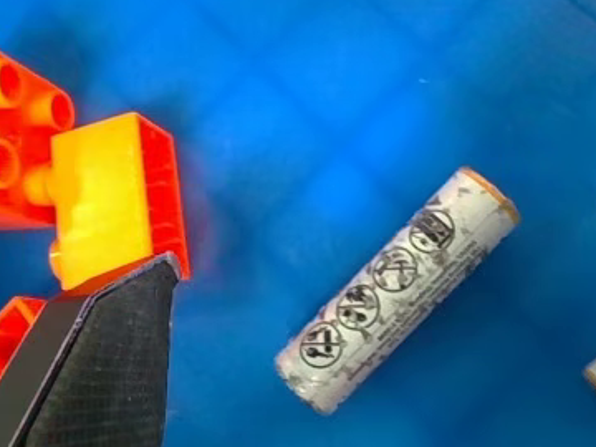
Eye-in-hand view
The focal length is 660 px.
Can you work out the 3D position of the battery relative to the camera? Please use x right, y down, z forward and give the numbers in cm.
(2.5, 0.2, 11.9)
